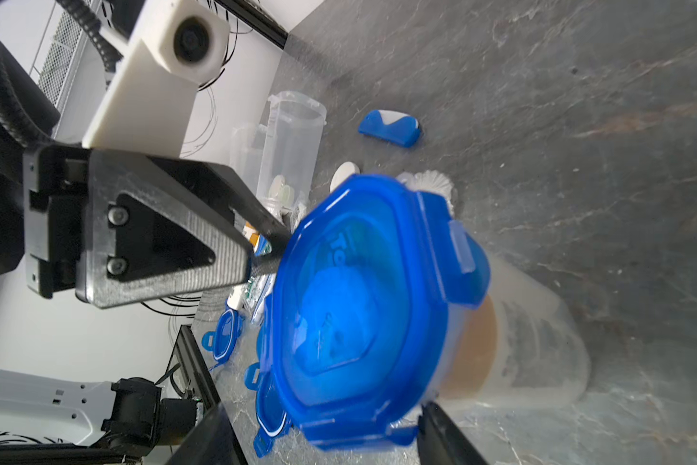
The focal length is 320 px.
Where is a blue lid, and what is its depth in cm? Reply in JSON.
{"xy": [369, 279], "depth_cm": 10.3}
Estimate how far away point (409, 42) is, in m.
0.370
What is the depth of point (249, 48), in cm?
80.8
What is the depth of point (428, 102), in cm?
31.6
